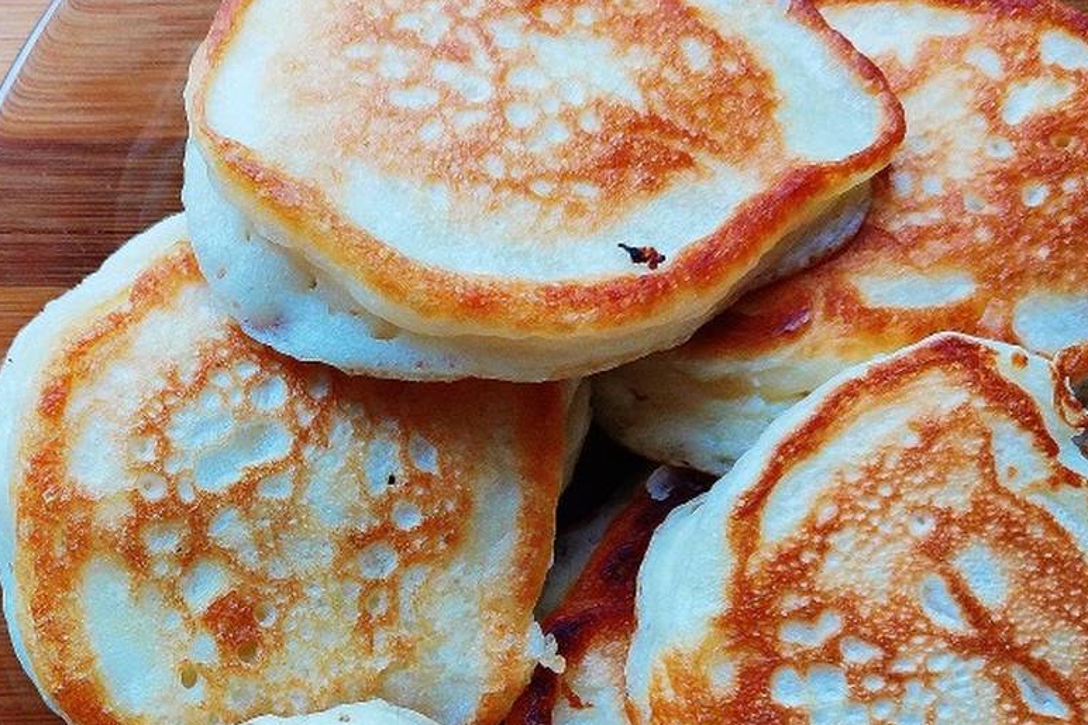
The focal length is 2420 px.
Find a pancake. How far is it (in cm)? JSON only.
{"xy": [515, 141], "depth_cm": 31.6}
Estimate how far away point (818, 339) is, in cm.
32.1
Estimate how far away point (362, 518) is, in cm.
32.9
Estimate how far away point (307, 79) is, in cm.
31.4
